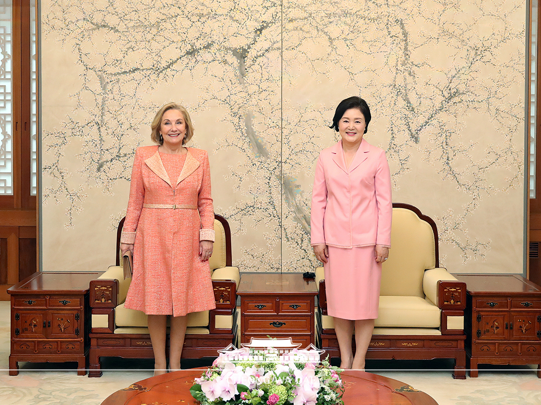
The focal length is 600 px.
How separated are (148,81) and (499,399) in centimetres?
332

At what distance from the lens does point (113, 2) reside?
4640 mm

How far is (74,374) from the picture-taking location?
3.37m

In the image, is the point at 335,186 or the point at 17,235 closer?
the point at 335,186

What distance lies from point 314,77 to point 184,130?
1.83 meters

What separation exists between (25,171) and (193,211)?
2699 mm

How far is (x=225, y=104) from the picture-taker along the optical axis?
470 cm

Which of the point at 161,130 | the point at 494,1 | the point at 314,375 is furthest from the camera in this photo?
the point at 494,1

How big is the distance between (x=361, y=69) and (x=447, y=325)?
218 cm

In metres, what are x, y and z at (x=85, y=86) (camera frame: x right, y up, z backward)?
(-1.45, 0.91, -4.70)

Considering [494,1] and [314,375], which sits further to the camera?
[494,1]

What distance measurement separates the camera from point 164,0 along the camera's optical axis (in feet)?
15.2

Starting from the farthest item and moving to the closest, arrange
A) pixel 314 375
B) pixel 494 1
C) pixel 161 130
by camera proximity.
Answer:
pixel 494 1
pixel 161 130
pixel 314 375

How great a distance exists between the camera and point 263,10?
15.2 ft

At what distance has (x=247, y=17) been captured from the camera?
15.2 ft

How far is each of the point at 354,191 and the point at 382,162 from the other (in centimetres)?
21

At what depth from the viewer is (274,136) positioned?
4.71m

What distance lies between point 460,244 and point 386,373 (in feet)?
5.59

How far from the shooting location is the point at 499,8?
4.60m

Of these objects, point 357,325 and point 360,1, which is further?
point 360,1

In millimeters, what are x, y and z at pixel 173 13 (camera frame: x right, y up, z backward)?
(-751, 1466, -4643)

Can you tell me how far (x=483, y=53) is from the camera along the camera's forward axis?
15.2 feet

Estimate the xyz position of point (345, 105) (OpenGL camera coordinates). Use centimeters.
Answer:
(39, 51, -313)
